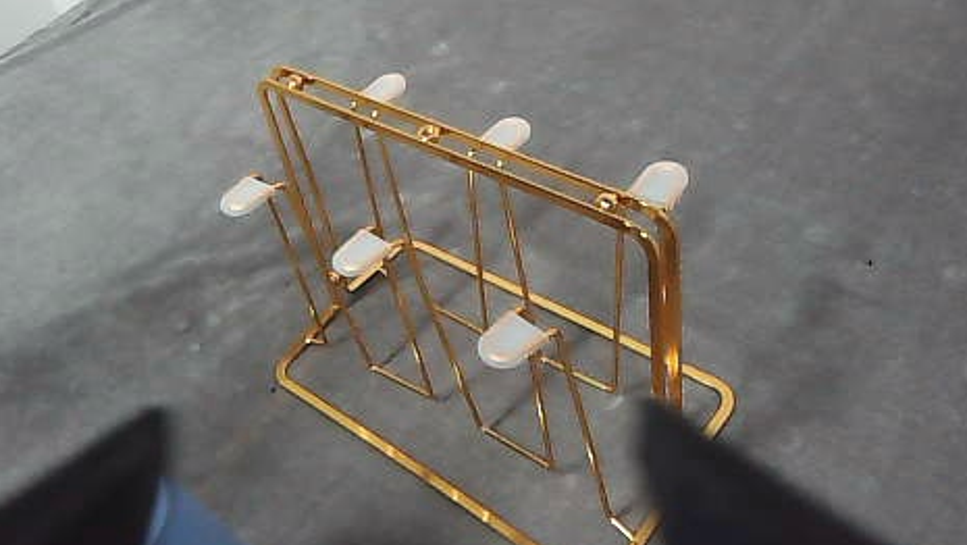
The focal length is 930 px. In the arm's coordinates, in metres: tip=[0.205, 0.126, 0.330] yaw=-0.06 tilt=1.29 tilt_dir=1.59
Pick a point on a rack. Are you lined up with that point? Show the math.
Rack: pixel (487, 335)
Spot straight below the gripper: below the image
Offset right in the image ≈ -0.006 m
Offset up in the image ≈ 0.164 m
Image right, in the arm's axes = (cos(yaw), sin(yaw)) = (cos(-0.06), sin(-0.06)) = (0.998, -0.060)
Image up, in the arm's axes = (-sin(yaw), cos(yaw)) = (0.060, 0.998)
Move = offset right · image right + offset up · image up = -0.006 · (0.998, -0.060) + 0.164 · (0.060, 0.998) = (0.004, 0.164) m
Goal = tip + move = (0.205, 0.126) + (0.004, 0.164) = (0.209, 0.290) m
Distance to move = √(0.004² + 0.164²) = 0.164 m
Lined up (within 0.02 m)? 0.164 ≥ 0.02, so no
